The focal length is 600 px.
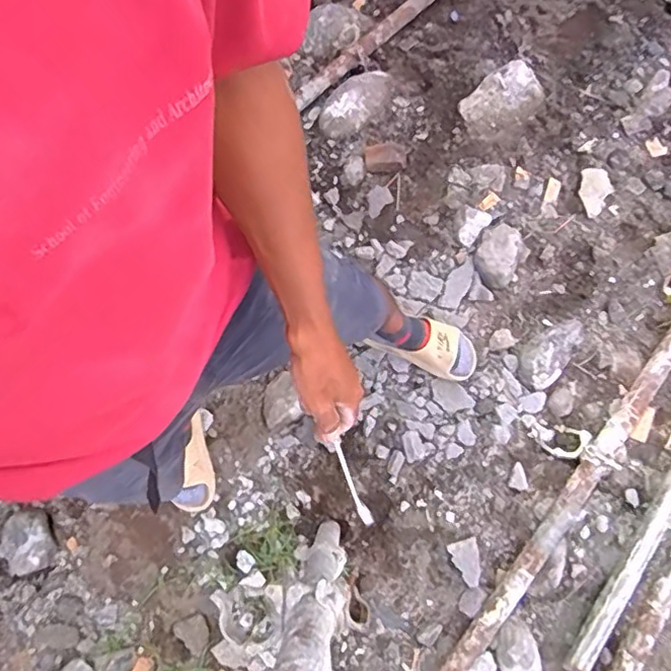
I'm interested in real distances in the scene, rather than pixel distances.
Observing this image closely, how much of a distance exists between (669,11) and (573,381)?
107.1 centimetres

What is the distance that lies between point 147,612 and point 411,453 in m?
0.634

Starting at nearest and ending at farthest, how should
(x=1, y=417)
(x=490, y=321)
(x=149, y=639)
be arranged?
(x=1, y=417)
(x=149, y=639)
(x=490, y=321)

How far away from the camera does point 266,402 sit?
132.0 centimetres

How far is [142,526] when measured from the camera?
1279mm

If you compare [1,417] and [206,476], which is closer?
[1,417]

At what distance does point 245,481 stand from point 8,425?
973 millimetres

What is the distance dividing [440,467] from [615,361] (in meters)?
0.468

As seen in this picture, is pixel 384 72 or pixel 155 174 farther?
pixel 384 72

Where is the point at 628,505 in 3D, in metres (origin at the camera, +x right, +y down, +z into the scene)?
(0.623, 0.361, 1.264)

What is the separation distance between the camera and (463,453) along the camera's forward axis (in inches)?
50.45

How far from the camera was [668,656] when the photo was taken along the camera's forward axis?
3.876ft

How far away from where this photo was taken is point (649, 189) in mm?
1465

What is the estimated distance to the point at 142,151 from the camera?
25.9cm

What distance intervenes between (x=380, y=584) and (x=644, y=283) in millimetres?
912

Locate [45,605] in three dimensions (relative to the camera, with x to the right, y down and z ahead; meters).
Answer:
(-0.597, 0.556, 1.224)

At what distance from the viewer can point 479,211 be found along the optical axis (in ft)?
4.540

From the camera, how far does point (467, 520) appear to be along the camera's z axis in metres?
1.258

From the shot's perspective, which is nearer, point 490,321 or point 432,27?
point 490,321

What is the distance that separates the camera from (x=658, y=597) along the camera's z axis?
113.7 centimetres

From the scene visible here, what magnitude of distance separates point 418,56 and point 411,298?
0.718m

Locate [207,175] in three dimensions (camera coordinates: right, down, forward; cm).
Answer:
(-6.6, -8.3, 30.8)

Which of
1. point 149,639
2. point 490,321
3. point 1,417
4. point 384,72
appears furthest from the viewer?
point 384,72
